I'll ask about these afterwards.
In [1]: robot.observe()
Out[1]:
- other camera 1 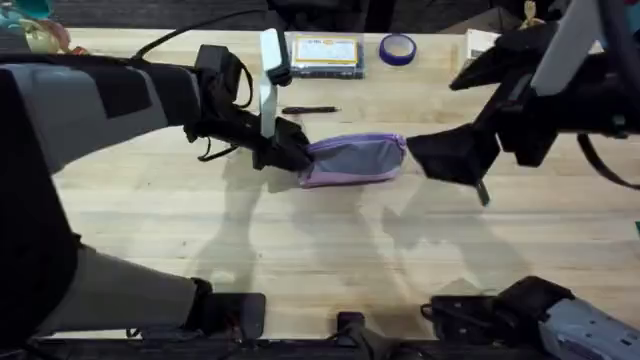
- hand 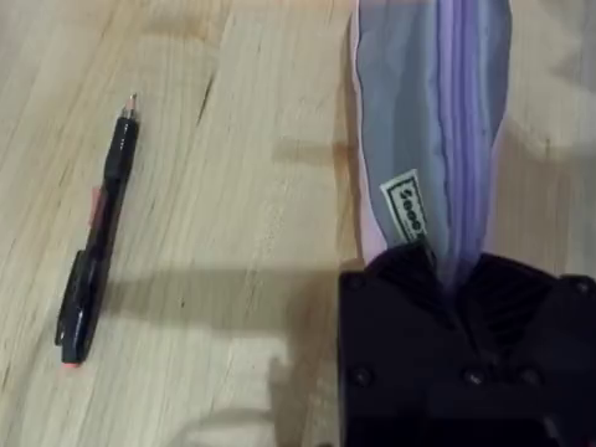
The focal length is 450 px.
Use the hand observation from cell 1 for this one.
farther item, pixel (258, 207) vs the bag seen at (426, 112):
Pixel (258, 207)
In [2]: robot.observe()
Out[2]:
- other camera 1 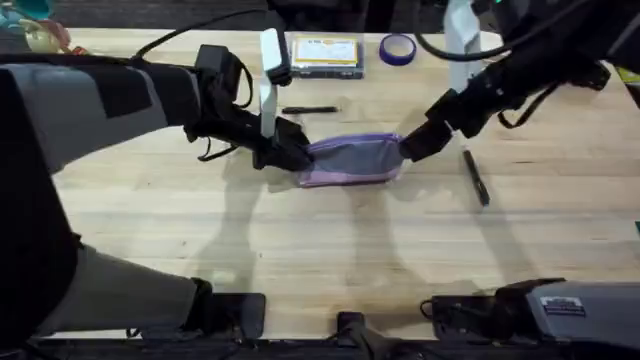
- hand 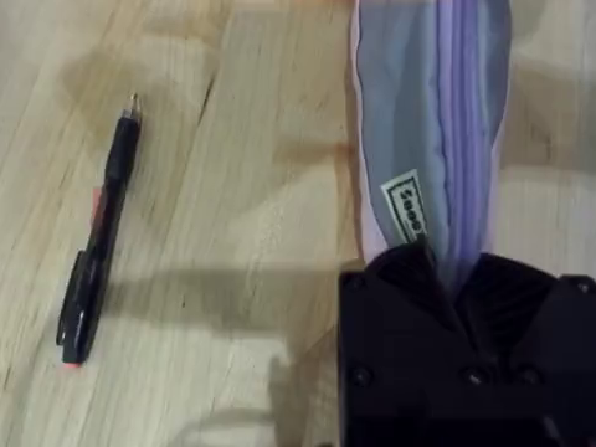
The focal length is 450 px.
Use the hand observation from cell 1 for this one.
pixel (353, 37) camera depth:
27.9 cm
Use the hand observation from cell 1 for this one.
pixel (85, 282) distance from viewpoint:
23.0 cm
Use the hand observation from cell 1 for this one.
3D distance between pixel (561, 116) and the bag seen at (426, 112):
16.0 cm
